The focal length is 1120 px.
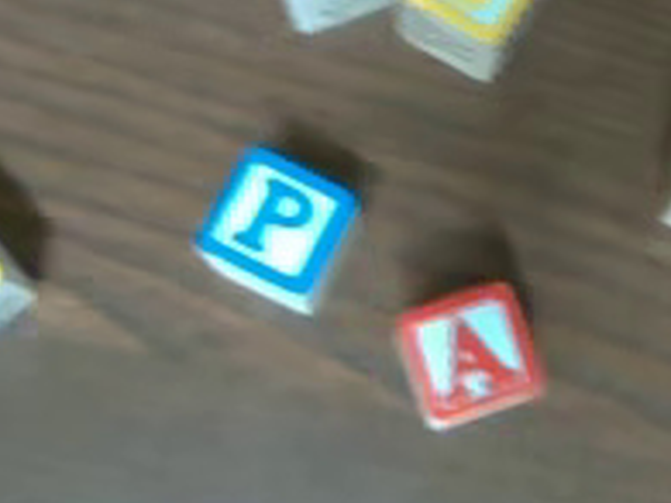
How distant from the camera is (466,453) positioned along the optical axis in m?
0.303

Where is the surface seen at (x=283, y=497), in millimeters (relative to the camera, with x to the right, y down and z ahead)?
(-12, 65, 304)

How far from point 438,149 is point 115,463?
0.397 feet

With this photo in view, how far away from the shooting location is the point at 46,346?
0.316 meters

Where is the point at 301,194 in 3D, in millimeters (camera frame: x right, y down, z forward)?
(-7, -14, 289)

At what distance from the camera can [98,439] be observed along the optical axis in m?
0.310

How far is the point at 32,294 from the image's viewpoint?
317 mm

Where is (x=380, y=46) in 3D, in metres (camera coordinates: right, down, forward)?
(0.014, -0.060, 0.328)

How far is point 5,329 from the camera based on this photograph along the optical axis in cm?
31.7

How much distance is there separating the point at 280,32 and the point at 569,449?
0.474 feet

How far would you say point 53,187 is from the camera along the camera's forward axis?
1.065ft

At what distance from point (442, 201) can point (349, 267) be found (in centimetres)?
3.2

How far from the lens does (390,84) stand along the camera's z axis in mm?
326

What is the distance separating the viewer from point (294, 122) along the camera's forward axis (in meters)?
0.325

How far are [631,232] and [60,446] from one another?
0.540ft

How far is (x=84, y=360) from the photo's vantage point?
0.314 m
